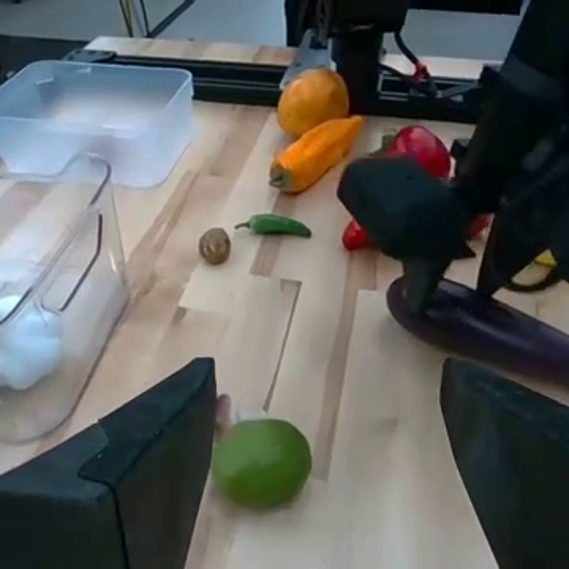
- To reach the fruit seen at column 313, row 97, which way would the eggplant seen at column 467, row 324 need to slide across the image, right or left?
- Left.
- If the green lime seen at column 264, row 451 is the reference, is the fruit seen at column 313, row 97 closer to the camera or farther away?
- Farther.
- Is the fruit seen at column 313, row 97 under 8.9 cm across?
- Yes.
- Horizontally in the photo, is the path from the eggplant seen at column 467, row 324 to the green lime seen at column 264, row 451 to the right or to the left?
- Left.
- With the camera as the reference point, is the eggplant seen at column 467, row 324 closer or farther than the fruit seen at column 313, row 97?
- Closer.
